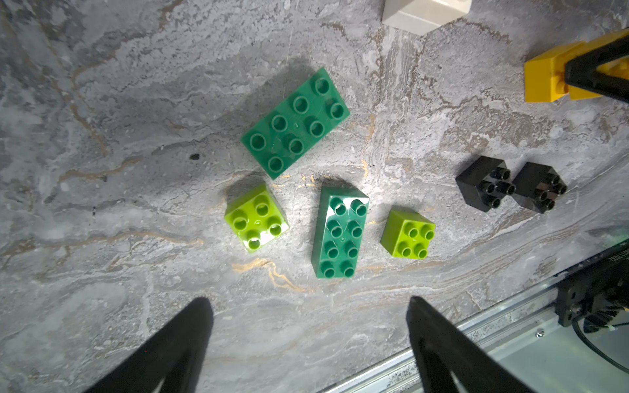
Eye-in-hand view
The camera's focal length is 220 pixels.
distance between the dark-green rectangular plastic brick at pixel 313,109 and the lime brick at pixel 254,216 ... 7 cm
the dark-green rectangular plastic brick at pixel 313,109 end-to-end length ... 6 cm
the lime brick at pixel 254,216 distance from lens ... 14 cm
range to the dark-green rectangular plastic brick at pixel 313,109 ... 13 cm
